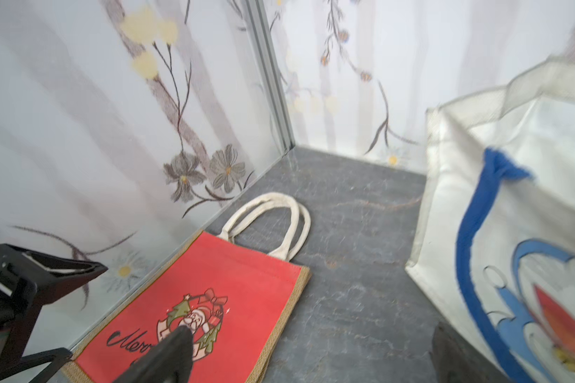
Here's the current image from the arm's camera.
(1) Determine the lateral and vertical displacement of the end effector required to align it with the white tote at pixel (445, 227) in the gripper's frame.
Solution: right by 6 inches / down by 2 inches
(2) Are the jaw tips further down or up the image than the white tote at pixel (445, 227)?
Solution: down
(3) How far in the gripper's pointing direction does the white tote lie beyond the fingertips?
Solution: approx. 7 inches
